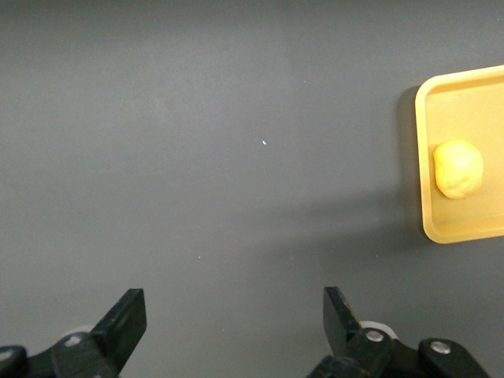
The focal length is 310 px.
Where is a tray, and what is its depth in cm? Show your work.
Pixel: (461, 104)
Endpoints: (459, 72), (459, 241)
Size in pixels = 241 − 72 = 169 px
Physical size ≈ 26.0 cm
Depth = focal length × physical size / size in pixels = 310 × 26.0 / 169 = 47.7 cm
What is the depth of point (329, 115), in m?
0.49
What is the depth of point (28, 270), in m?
0.54
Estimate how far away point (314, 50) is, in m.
0.47
